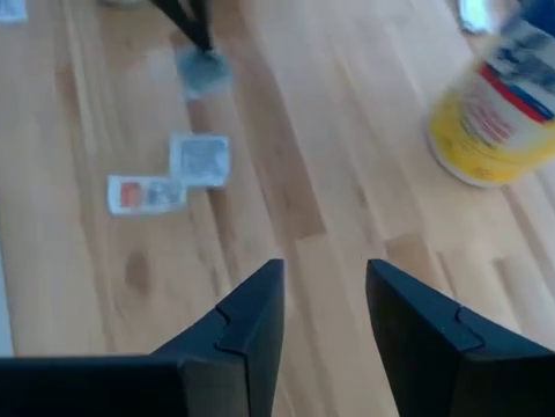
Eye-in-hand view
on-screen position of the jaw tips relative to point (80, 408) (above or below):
Above.
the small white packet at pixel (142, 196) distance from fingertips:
238 millimetres.
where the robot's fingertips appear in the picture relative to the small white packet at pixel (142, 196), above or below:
Below.
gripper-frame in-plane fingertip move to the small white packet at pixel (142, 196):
135 millimetres left and 42 millimetres down.
